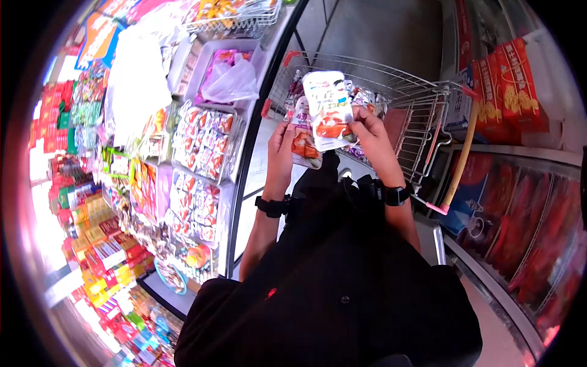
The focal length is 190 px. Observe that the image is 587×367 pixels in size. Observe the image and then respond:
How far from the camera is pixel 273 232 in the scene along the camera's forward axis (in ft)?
1.25

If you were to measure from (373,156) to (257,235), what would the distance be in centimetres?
26.5

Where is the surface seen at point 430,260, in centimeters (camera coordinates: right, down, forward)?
(69.7, 41.3, 87.3)

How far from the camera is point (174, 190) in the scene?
0.70 meters

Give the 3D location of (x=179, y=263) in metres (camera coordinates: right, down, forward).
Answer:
(-0.712, 0.400, 0.774)

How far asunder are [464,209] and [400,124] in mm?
629

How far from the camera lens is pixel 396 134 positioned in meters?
0.71

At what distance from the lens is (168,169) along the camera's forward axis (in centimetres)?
70.1

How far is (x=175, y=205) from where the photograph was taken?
715mm

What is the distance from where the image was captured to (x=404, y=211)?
31.9 centimetres

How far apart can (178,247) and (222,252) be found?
0.965 ft

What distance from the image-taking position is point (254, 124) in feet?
2.39

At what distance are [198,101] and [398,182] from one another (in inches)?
30.03

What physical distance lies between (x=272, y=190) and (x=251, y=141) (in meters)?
0.48

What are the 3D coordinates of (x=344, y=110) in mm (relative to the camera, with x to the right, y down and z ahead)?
(61, -141, 312)

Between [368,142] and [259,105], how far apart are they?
1.888ft

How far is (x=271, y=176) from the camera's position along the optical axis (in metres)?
0.36

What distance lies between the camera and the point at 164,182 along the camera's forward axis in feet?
2.28
